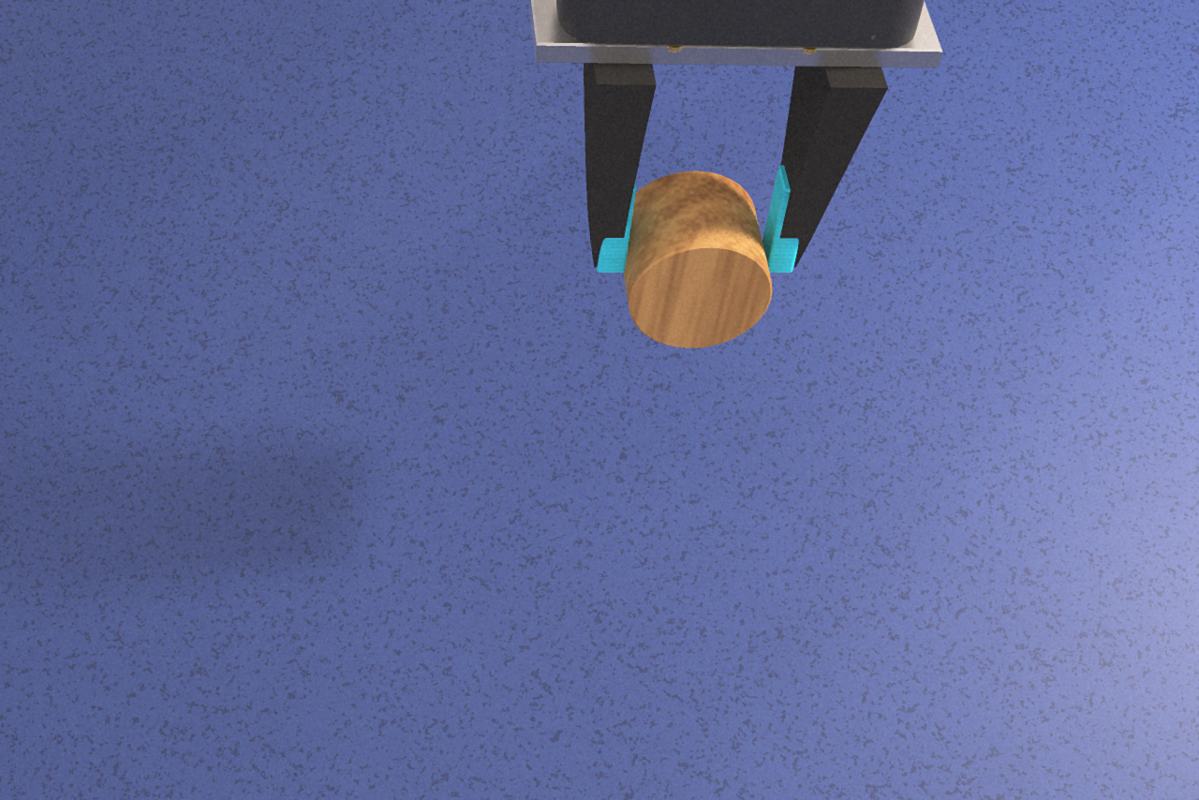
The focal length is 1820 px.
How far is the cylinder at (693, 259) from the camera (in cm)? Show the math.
Real size ≈ 5.0 cm
Endpoints: (679, 172), (708, 346)
Size in pixels = √((708 − 679)² + (346 − 172)²) = 176 px
Depth = focal length × real size ÷ size in pixels = 1820 × 5.0 ÷ 176 = 51.7 cm
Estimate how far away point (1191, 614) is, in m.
0.583
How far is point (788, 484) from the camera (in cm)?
60.3
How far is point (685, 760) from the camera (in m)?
0.556
